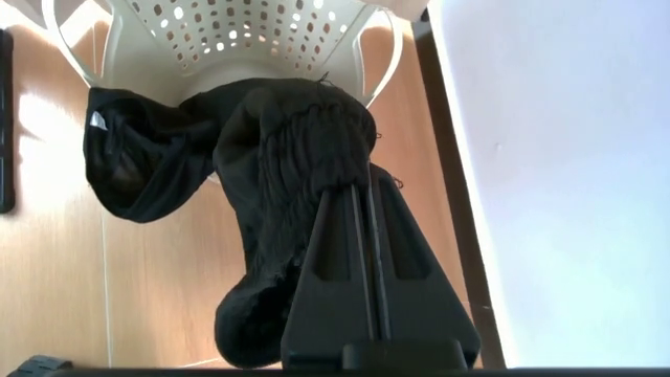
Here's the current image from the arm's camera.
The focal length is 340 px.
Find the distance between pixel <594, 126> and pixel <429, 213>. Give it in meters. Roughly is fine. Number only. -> 0.41
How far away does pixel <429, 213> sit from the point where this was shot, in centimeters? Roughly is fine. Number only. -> 83
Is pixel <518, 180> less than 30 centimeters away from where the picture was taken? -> No
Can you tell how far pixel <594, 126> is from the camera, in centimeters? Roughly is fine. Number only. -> 47
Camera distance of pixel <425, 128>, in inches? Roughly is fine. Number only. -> 33
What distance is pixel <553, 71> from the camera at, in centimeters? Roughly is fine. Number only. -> 50
